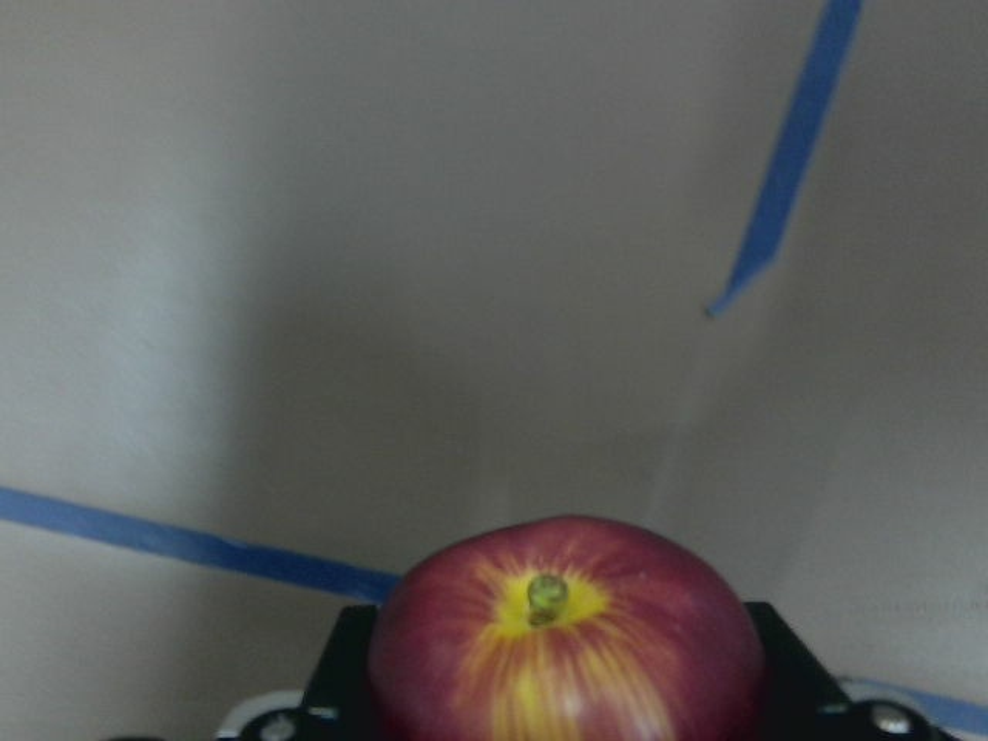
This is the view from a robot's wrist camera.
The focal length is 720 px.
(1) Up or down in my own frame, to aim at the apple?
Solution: Head up to aim at the apple.
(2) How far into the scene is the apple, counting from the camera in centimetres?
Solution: 11.9cm.
